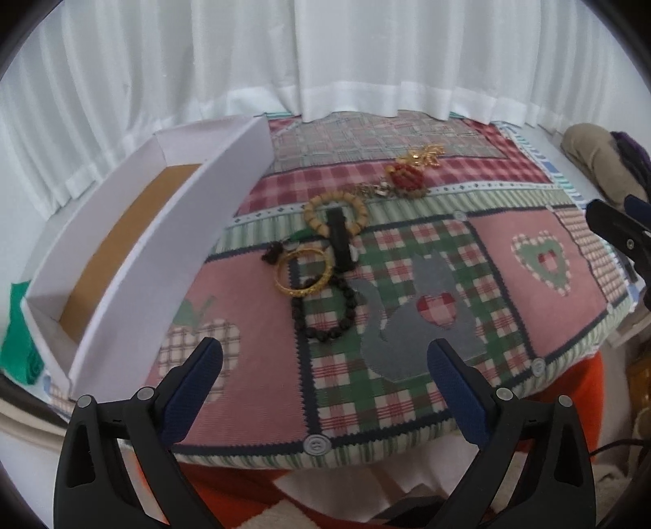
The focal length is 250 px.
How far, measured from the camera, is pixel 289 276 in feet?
0.927

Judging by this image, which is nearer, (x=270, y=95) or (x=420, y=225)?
(x=420, y=225)

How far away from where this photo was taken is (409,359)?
0.704 feet

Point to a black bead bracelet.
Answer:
(325, 309)

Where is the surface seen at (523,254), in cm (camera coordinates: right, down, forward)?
(28.2, -2.1, 27.2)

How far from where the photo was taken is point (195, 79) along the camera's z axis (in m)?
0.436

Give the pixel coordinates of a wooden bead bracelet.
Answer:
(335, 212)

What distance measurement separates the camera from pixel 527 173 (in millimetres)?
387

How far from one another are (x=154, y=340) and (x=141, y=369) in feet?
0.127

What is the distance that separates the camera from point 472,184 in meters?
0.357

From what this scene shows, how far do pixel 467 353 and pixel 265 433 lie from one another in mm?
205

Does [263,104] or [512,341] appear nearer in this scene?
[512,341]

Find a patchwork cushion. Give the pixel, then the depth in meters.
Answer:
(528, 293), 0.238 meters

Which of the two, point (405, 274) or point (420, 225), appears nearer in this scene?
point (405, 274)

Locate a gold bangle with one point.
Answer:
[302,271]

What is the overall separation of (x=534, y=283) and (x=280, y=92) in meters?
0.663

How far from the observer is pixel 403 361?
0.213 m

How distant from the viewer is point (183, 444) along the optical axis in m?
0.172

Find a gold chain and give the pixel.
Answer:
(425,156)

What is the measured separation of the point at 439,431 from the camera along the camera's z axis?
172 mm

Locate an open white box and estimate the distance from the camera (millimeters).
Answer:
[134, 261], 192 millimeters

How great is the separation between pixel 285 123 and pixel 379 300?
0.504 m

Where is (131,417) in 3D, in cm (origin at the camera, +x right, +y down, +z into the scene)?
(-5.7, 4.4, 4.8)
